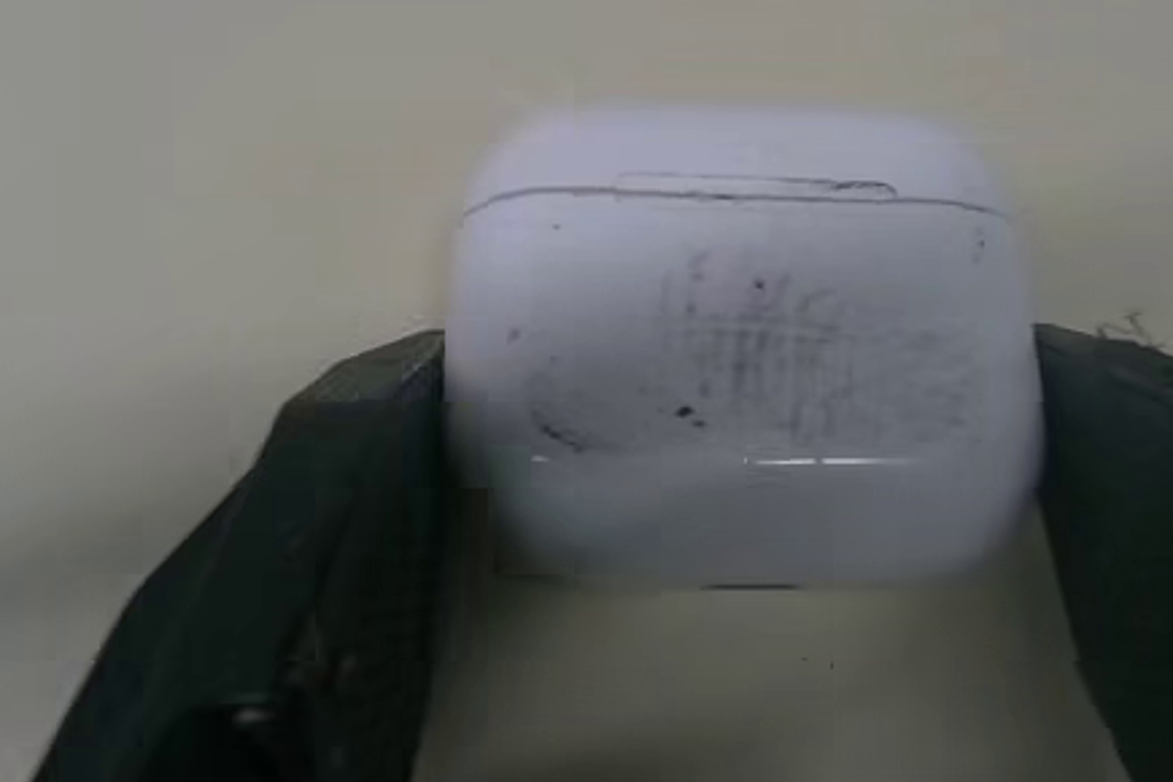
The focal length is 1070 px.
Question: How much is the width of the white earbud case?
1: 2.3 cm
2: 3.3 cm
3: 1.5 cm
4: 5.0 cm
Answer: 4: 5.0 cm

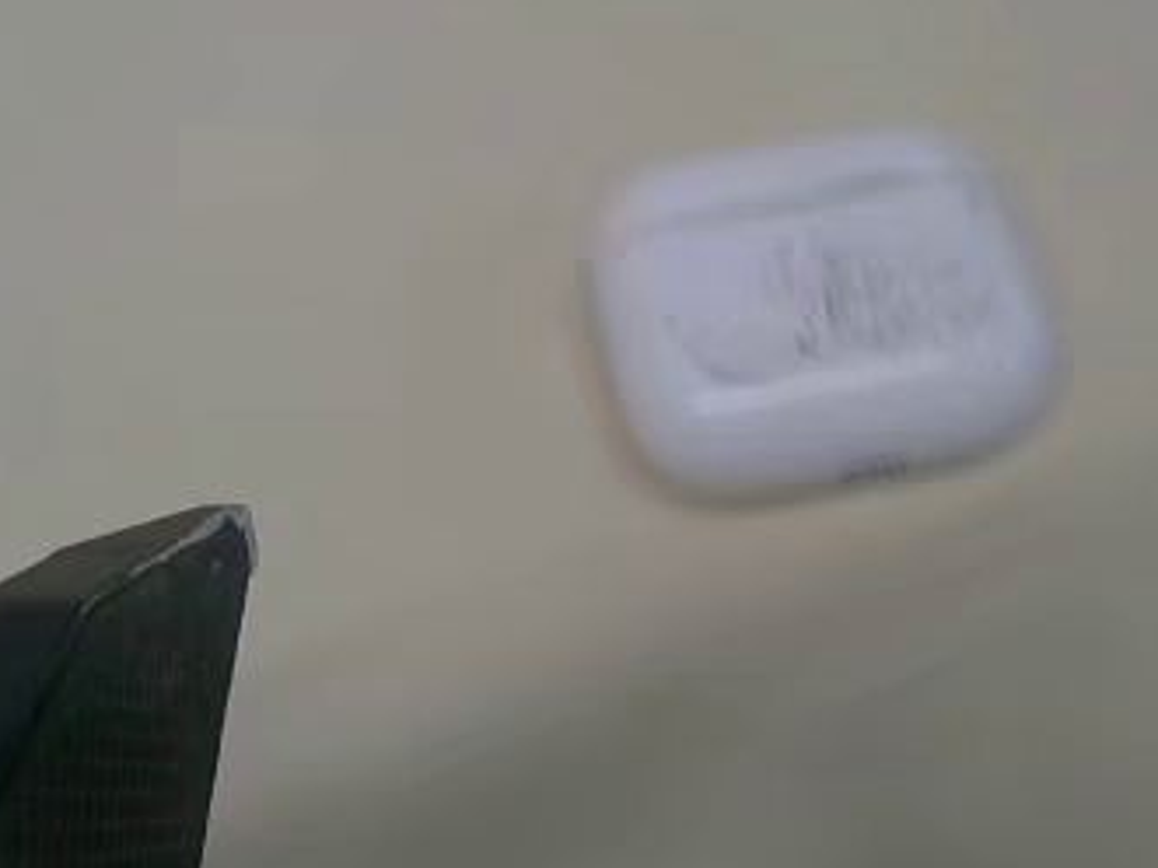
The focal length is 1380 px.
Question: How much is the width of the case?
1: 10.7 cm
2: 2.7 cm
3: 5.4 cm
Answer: 3: 5.4 cm

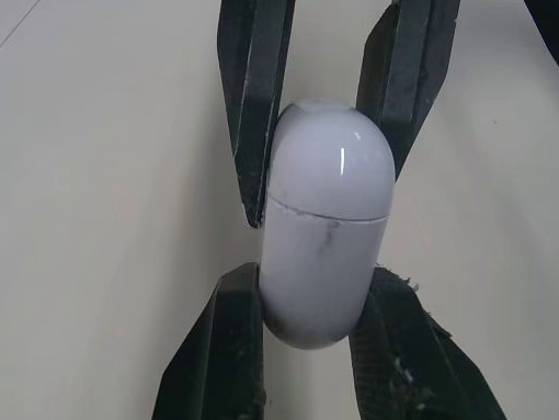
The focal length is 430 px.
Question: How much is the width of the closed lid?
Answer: 2.0 cm

